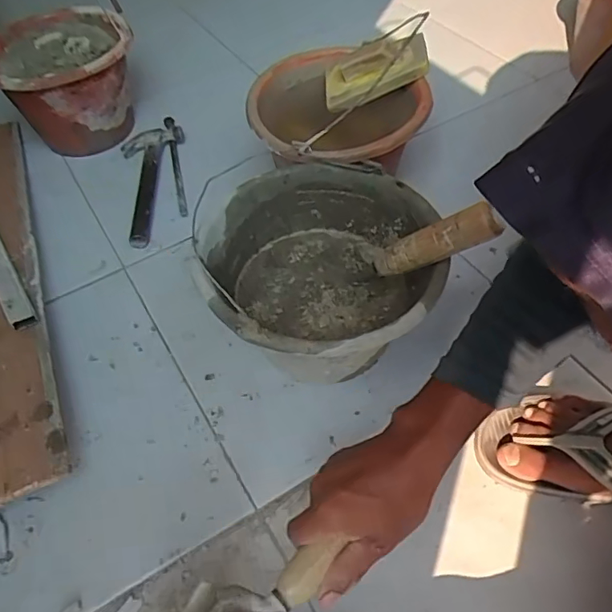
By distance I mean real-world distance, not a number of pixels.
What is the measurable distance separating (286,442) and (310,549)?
0.178m

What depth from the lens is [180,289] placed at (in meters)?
0.718

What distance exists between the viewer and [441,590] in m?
0.482

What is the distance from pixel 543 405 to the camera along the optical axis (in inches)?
22.07

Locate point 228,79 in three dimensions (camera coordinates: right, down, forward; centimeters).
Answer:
(-17.9, -52.1, 121.6)

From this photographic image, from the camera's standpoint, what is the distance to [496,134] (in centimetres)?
94.8

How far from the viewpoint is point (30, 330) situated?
61.8cm

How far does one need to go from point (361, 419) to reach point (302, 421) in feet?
0.213

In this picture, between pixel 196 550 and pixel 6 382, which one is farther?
pixel 6 382

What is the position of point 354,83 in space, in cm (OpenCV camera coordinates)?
(6.5, -29.9, 71.9)

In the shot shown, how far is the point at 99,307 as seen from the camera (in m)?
0.695

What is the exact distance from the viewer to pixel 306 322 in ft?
1.866

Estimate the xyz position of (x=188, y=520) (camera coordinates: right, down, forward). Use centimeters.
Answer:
(-11.9, 21.8, 52.2)

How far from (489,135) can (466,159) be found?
0.190ft

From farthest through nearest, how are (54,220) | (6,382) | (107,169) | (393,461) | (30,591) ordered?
(107,169)
(54,220)
(6,382)
(30,591)
(393,461)

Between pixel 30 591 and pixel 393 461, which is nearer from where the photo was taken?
pixel 393 461

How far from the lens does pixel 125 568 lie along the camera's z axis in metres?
0.496

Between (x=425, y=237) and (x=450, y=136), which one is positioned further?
(x=450, y=136)

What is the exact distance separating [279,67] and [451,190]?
39.0 centimetres

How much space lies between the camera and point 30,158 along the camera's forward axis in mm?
931

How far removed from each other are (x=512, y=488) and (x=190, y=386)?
36.8 centimetres

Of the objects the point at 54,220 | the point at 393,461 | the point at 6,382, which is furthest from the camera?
the point at 54,220

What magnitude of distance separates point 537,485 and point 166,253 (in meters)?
0.554
